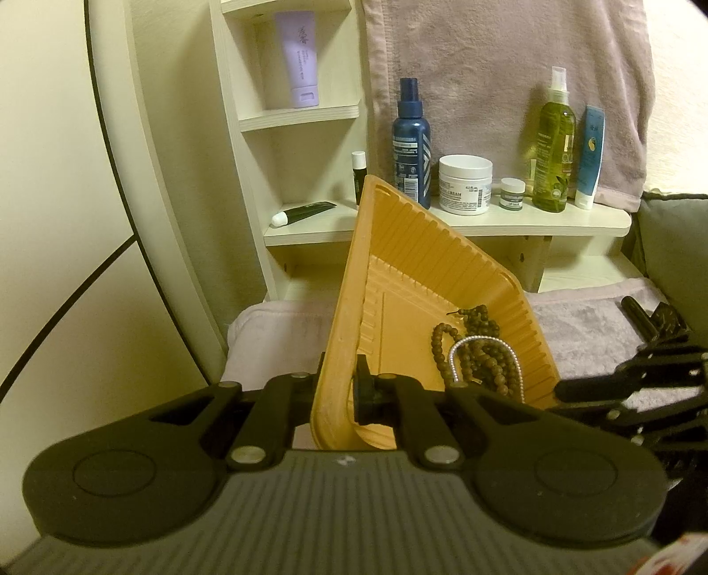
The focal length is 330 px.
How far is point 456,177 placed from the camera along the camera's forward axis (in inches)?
12.89

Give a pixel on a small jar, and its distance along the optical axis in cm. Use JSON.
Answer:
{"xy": [512, 192], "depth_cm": 34.0}

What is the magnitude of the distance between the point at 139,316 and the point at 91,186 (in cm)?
19.8

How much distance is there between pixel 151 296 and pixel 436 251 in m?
0.406

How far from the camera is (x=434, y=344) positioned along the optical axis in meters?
0.272

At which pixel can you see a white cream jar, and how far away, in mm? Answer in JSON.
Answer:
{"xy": [465, 185], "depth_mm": 327}

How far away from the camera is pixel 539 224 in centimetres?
32.3

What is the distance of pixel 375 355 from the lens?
22.6 centimetres

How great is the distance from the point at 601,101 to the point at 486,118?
0.182 metres

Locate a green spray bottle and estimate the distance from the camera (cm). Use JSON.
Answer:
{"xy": [553, 146], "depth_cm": 30.3}

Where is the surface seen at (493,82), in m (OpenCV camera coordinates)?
(0.171, -0.230, 0.302)

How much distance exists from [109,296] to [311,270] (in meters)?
0.281

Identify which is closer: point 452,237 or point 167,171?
point 452,237

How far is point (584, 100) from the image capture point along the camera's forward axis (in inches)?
11.45

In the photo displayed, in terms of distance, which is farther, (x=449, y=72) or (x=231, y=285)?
(x=231, y=285)

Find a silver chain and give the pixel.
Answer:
(490, 339)

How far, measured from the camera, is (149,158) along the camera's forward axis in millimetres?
349

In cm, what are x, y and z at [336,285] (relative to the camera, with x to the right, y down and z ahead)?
(-1.2, 0.4, 42.4)

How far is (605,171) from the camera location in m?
0.338

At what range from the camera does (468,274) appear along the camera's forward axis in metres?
0.336

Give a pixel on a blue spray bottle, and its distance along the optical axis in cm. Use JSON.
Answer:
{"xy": [412, 146], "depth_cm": 31.5}

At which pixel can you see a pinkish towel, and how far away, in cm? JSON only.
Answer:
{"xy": [589, 327], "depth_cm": 30.6}
